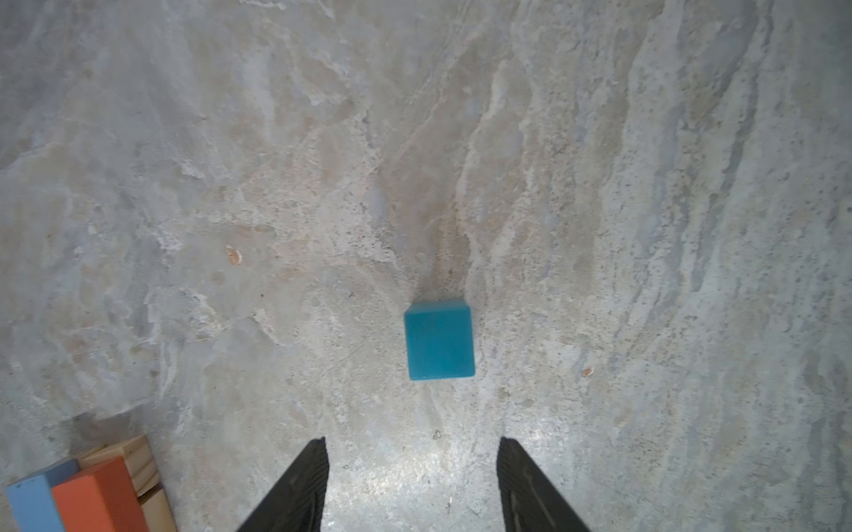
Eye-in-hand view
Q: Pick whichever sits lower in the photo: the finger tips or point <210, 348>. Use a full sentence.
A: The finger tips are lower in the photo.
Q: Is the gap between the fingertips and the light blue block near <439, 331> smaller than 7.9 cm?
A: Yep
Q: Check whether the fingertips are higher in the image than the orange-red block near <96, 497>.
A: Yep.
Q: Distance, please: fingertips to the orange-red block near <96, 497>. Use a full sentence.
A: The orange-red block near <96, 497> sits 18.9 cm from the gripper's fingertips.
